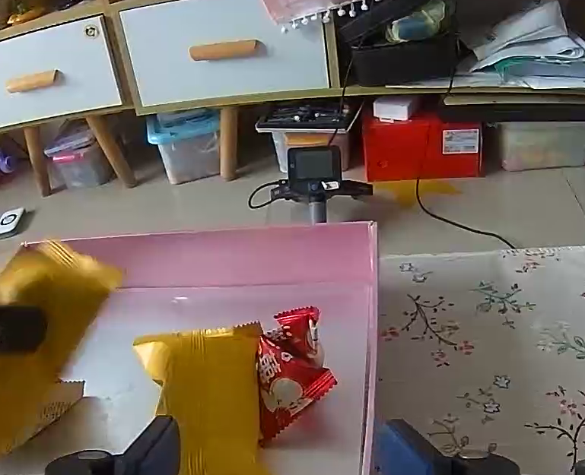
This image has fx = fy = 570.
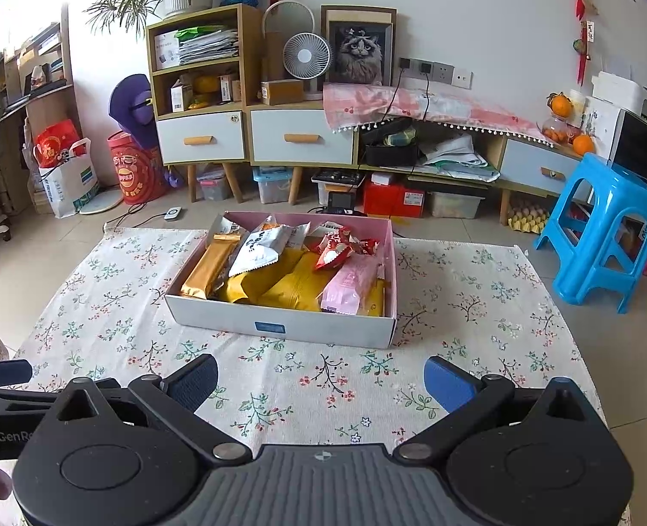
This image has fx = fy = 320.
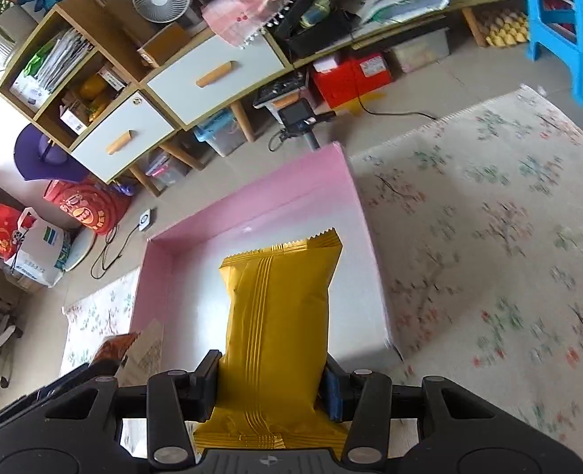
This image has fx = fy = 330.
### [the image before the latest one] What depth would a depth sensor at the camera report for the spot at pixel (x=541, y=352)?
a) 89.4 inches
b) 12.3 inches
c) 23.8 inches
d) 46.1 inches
b

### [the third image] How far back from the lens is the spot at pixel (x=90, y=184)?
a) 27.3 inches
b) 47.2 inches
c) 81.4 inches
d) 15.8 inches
b

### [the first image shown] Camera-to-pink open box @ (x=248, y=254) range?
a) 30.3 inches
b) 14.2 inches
b

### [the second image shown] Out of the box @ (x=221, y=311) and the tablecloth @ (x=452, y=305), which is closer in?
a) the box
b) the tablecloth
a

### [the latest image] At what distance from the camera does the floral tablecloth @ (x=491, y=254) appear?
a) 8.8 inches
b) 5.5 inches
a

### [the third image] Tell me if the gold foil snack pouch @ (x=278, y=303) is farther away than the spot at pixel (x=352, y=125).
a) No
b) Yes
a

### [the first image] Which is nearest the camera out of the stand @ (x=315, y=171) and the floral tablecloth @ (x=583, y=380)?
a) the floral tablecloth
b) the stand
a

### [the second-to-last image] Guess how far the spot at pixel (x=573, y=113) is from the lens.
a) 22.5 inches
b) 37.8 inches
b

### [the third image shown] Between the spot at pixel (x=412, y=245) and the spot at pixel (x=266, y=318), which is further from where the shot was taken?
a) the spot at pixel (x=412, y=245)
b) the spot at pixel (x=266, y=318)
a

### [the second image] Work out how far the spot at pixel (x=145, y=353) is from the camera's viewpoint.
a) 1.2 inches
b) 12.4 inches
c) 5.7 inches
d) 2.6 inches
b

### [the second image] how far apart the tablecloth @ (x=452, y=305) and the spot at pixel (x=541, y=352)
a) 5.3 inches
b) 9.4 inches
a

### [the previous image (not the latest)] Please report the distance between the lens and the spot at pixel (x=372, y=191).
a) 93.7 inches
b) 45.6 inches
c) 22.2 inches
b

